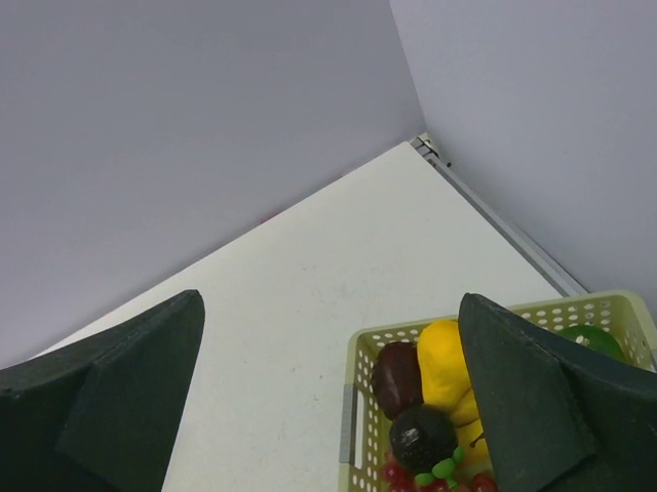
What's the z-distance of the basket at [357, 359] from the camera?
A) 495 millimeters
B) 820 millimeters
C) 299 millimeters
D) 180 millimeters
A
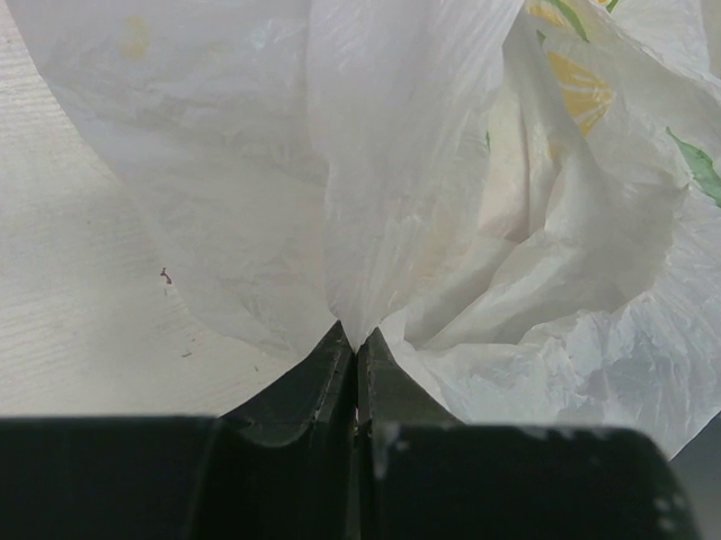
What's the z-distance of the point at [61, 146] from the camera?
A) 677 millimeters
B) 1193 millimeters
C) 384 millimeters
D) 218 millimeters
D
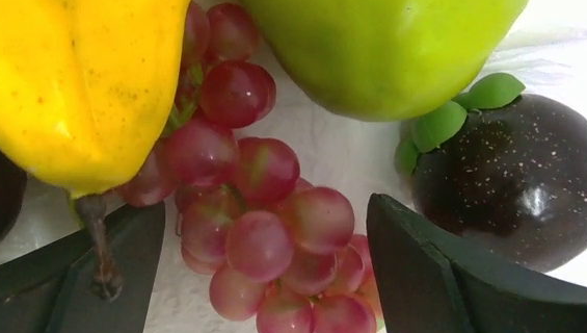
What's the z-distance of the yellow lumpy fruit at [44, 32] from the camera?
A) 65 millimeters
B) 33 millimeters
A
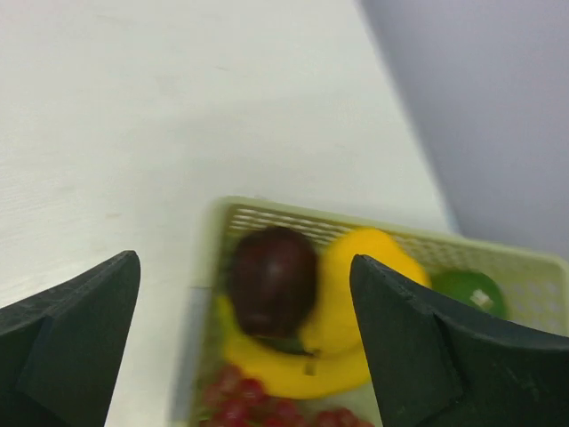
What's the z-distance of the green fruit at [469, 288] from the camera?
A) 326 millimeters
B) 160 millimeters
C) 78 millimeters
A
